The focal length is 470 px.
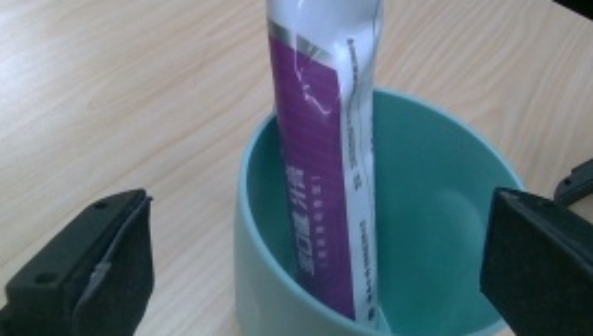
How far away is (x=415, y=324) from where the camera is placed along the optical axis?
0.624 feet

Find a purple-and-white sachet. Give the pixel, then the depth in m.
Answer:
[328,110], 0.132 m

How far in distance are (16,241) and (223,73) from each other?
157 millimetres

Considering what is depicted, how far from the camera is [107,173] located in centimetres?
23.7

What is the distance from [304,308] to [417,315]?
9.6 centimetres

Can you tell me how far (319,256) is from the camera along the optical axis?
0.481 feet

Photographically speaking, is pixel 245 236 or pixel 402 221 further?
pixel 402 221

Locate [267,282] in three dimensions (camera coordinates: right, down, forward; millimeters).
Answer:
(-8, 29, 118)

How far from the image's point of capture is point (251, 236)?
116mm

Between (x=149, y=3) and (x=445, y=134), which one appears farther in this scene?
(x=149, y=3)

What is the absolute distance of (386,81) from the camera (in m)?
0.33

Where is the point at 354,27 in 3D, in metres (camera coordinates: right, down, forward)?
(0.016, -0.038, 0.132)

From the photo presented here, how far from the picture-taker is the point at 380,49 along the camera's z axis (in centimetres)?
35.3

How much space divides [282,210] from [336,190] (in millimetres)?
32

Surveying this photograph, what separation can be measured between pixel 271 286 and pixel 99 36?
9.74 inches

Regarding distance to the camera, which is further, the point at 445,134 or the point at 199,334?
the point at 199,334

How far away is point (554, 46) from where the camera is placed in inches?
15.91

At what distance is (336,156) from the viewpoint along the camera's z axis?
13.7cm
